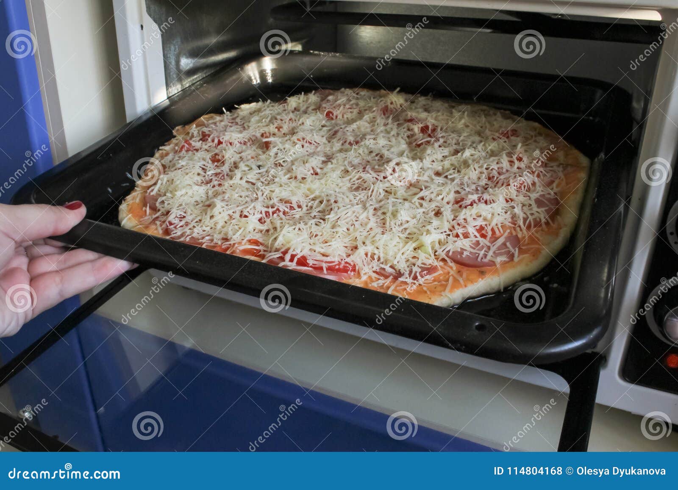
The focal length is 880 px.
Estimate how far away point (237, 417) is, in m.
0.561
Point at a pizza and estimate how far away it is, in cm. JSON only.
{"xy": [367, 190], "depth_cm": 58.6}
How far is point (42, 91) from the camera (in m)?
0.607
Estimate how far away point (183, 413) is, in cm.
56.6
